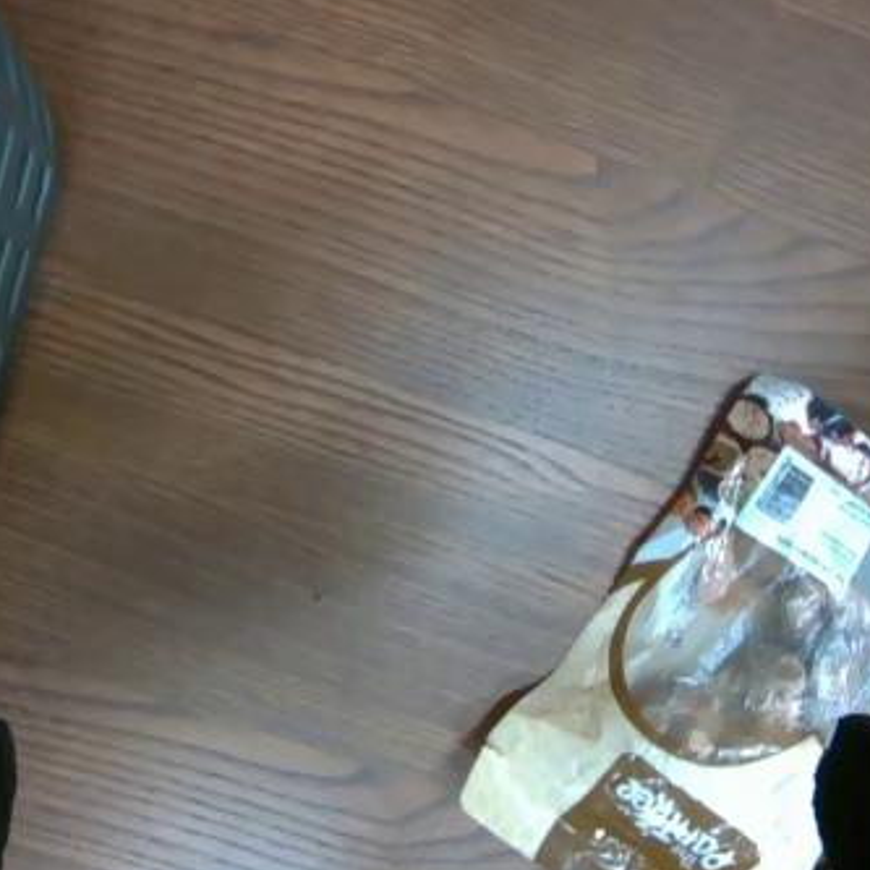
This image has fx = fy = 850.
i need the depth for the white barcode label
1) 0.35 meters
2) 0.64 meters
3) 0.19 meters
1
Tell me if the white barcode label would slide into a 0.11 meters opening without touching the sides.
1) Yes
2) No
1
